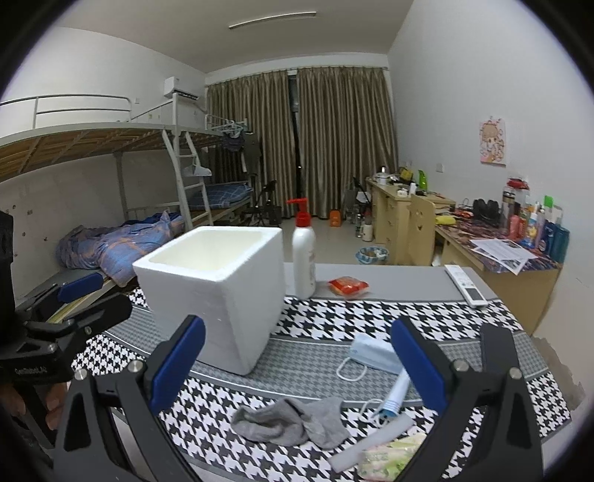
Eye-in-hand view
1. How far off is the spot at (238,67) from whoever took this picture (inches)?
Looks like 120.8 in.
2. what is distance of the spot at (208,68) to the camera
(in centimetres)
The camera is 295.5 cm from the spot at (208,68).
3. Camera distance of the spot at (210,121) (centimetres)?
It's 352.3 cm away.
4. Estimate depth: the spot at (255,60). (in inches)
Estimated at 117.3 in.
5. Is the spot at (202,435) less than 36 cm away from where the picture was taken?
Yes
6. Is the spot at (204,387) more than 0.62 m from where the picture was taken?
No
